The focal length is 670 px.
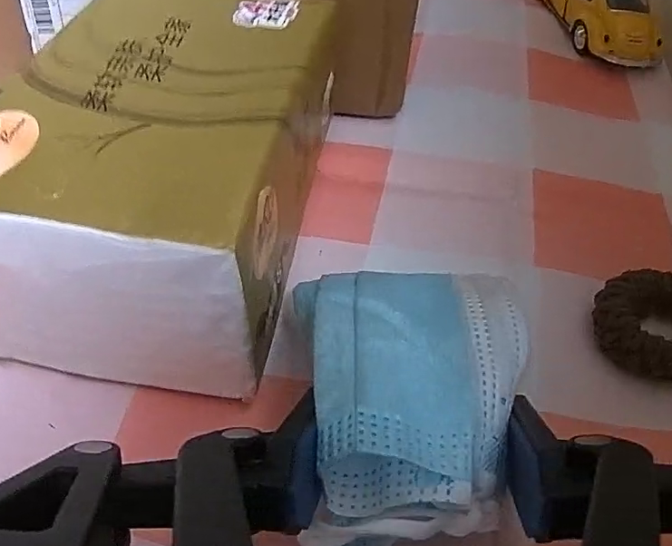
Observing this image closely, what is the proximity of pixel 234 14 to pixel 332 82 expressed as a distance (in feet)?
0.16

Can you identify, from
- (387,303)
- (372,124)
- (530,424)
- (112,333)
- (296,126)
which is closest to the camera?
(530,424)

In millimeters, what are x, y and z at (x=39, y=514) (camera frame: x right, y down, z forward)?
(-40, 32, 79)

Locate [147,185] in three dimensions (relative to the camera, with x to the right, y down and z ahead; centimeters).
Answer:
(-4.4, -2.0, 15.3)

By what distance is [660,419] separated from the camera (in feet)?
0.58

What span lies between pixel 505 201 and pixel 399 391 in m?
0.14

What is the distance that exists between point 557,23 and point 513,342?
0.29 meters

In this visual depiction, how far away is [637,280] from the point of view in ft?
0.65

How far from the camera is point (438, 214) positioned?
0.774 feet

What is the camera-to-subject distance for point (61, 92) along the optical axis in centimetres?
17.9

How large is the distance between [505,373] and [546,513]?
39 mm

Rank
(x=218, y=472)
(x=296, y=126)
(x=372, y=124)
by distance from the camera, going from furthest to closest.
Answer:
(x=372, y=124) > (x=296, y=126) > (x=218, y=472)

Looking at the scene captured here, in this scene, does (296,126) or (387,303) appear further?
(296,126)

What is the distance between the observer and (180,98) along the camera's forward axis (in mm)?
176

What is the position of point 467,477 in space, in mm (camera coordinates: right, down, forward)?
(23, 37, 116)

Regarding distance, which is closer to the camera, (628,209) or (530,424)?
(530,424)

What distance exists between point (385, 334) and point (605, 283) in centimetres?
11.6

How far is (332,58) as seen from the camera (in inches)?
9.28

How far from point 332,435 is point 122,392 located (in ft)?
0.28

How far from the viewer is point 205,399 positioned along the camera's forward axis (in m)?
0.18

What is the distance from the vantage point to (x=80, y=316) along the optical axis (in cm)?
16.4

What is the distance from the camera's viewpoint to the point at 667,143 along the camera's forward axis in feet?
0.91

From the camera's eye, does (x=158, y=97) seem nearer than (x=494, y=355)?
No
